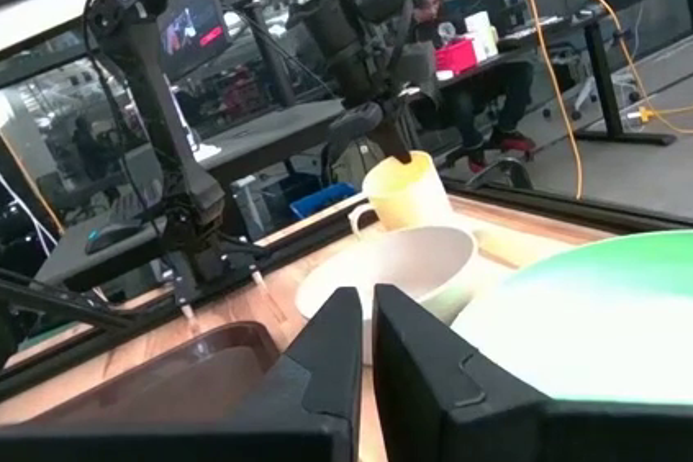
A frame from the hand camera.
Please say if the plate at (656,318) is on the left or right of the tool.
right
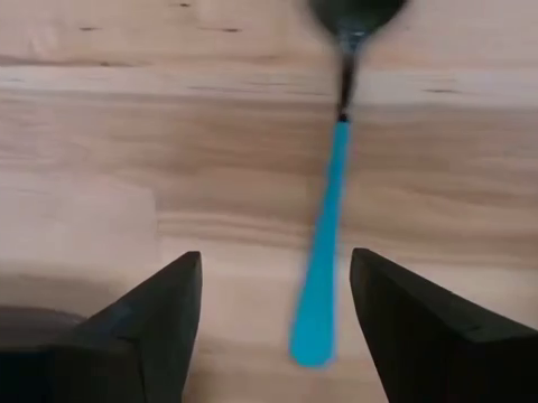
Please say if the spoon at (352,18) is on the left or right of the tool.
right
